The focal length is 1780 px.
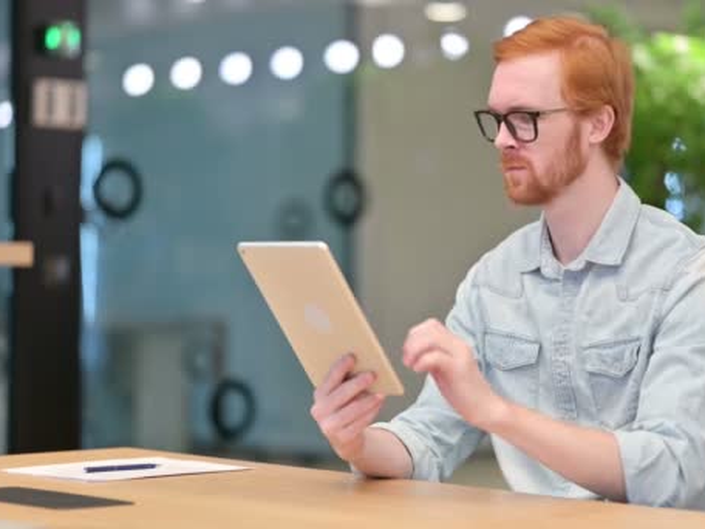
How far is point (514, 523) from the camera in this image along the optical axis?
198 centimetres

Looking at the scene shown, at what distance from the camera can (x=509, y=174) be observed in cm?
254

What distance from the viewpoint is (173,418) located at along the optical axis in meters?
6.10

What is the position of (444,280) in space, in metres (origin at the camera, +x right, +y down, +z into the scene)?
(0.36, 0.06, 6.97)

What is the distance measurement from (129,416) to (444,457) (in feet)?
10.8

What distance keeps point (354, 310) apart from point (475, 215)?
16.0 ft

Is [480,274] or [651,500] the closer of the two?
[651,500]

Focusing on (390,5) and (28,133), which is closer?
(28,133)

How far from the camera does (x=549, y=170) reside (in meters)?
2.54

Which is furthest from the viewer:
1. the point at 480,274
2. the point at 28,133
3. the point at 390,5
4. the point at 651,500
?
the point at 390,5

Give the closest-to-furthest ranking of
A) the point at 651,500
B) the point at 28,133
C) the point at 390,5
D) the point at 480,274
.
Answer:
the point at 651,500 → the point at 480,274 → the point at 28,133 → the point at 390,5

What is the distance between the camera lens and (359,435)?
2442 mm

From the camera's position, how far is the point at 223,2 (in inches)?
245

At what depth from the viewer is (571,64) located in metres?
2.54

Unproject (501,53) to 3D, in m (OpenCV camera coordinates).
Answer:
(0.22, -0.31, 2.58)

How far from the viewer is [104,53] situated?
225 inches

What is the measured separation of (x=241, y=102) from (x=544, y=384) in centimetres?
387

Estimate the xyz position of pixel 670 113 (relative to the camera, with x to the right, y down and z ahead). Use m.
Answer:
(1.37, -0.65, 7.62)

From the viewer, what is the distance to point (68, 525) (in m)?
2.02

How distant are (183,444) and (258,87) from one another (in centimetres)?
131

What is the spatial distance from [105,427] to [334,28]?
69.8 inches

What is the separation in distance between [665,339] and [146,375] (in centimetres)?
371
